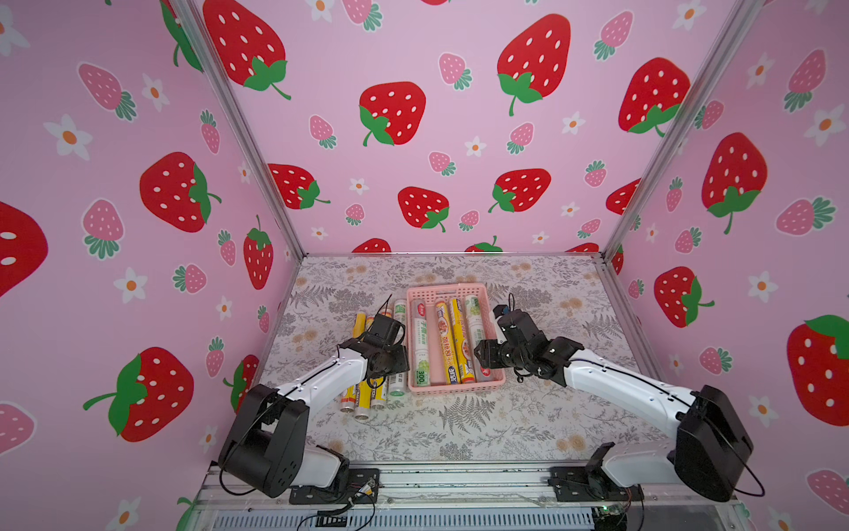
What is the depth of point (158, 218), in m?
0.642
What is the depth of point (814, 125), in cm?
57.4
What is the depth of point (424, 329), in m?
0.984
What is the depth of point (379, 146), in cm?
95.8
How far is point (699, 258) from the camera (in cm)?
84.5
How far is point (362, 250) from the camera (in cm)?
126.8
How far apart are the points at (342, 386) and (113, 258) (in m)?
0.446
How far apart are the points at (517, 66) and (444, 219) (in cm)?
50.4
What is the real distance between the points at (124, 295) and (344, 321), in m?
0.551
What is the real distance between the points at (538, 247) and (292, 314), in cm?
92.6
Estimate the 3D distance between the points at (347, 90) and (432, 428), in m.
0.904
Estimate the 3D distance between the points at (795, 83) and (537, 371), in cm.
73.0
